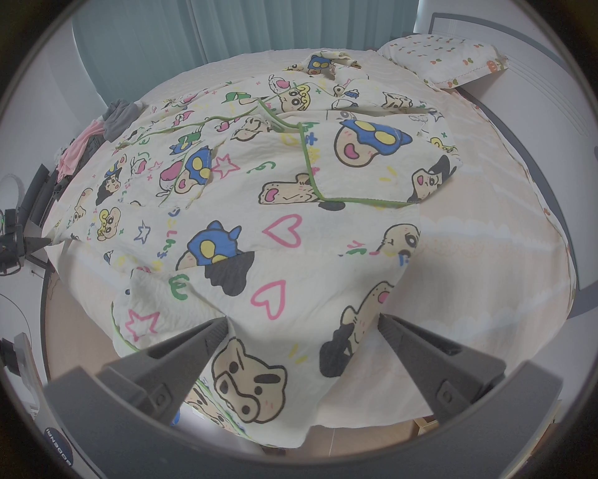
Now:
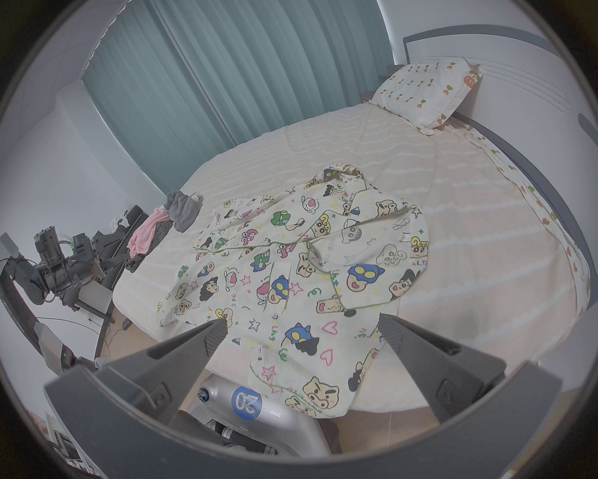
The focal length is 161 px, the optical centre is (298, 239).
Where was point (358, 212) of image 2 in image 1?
[356, 95]
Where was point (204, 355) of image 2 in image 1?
on the gripper
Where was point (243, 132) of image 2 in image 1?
[220, 53]
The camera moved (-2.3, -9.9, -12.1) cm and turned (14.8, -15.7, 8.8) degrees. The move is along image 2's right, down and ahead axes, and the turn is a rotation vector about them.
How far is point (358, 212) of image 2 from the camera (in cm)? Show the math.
In image 1: (356, 95)
Lens distortion: too large to triangulate
Estimated depth: about 29.5 cm
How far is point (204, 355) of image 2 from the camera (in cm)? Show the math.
In image 1: it moves with the camera, so can't triangulate
Estimated depth: about 6.3 cm
